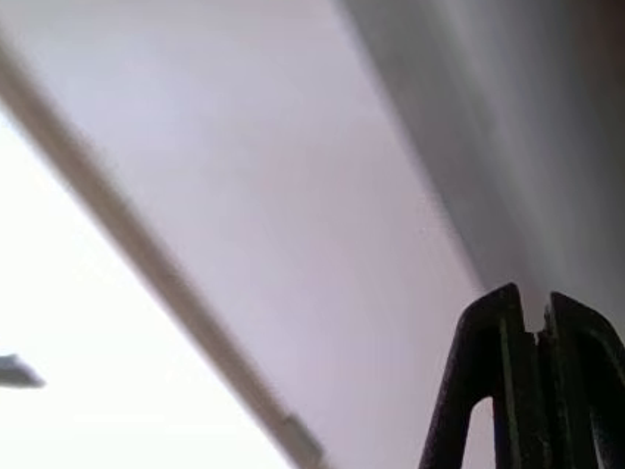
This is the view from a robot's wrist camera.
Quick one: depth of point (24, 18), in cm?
101.4 centimetres
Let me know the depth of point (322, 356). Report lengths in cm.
124.3 centimetres
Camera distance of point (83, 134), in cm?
111.1 centimetres
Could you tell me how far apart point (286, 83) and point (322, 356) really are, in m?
0.439 metres
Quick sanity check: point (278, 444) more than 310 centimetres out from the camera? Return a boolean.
false
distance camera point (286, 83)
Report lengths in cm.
92.4 centimetres
